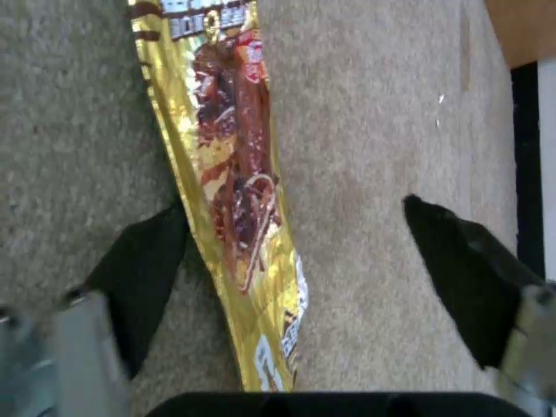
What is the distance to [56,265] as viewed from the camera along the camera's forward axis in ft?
0.32

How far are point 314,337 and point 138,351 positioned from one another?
0.12 m

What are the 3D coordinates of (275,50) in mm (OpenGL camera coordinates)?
(-2, 72, -168)

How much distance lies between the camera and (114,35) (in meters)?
0.11

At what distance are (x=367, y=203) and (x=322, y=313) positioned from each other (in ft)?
0.27

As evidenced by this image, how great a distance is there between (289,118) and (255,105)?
42 mm

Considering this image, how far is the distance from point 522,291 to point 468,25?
50.7cm

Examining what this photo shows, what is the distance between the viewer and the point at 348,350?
0.679 feet

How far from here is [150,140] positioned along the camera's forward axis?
12.0cm

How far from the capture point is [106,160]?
10.8cm

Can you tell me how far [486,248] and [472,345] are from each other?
23 mm

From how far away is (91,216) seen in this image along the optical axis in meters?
0.10

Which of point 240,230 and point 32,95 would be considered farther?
point 240,230

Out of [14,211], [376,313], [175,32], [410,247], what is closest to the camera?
[14,211]

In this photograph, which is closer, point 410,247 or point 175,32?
point 175,32

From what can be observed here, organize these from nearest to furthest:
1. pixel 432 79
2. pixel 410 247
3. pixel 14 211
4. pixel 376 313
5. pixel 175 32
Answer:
pixel 14 211 < pixel 175 32 < pixel 376 313 < pixel 410 247 < pixel 432 79

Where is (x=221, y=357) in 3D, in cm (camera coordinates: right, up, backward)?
(-2.8, -5.4, -13.8)

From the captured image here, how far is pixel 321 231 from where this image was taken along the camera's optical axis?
0.19 metres

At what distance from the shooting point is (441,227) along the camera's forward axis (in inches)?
4.06

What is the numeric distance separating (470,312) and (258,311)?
0.280 feet

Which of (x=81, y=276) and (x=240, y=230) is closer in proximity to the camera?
(x=81, y=276)

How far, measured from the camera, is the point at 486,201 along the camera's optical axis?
1.588 feet

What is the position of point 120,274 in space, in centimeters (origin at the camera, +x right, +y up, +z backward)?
(-4.3, -1.3, -7.7)
